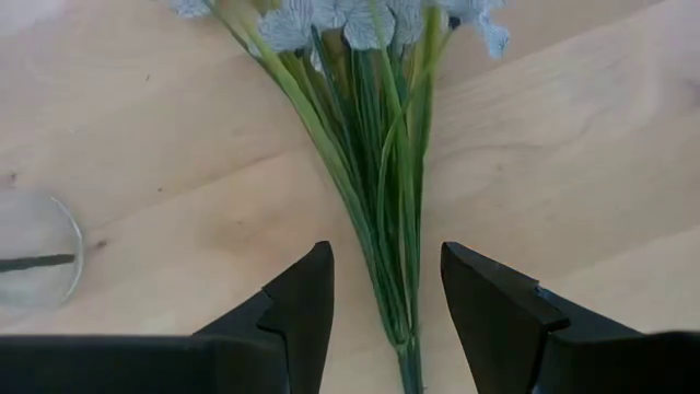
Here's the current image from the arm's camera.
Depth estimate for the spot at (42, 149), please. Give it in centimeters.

16.1 centimeters

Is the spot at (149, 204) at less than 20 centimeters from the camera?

yes

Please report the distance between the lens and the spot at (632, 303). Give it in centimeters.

15.0 centimeters

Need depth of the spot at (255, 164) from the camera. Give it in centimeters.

15.6 centimeters

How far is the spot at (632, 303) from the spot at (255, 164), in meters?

0.173 meters

